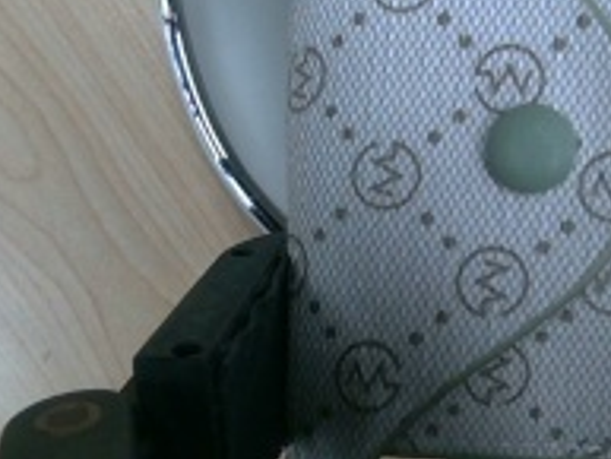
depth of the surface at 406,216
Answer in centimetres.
The surface at 406,216 sits about 8.2 centimetres away.
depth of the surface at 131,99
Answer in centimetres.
The surface at 131,99 sits about 19.2 centimetres away.
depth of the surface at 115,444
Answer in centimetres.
The surface at 115,444 sits about 6.6 centimetres away.
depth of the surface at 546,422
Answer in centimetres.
The surface at 546,422 sits about 8.0 centimetres away.
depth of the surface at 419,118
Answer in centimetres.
The surface at 419,118 sits about 8.1 centimetres away.
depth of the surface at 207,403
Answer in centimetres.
The surface at 207,403 sits about 6.9 centimetres away.
